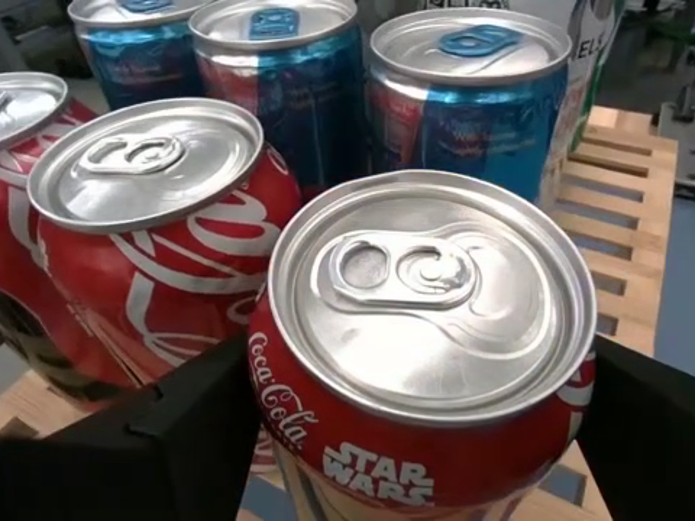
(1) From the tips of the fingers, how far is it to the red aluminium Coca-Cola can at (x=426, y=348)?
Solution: 1.3 inches
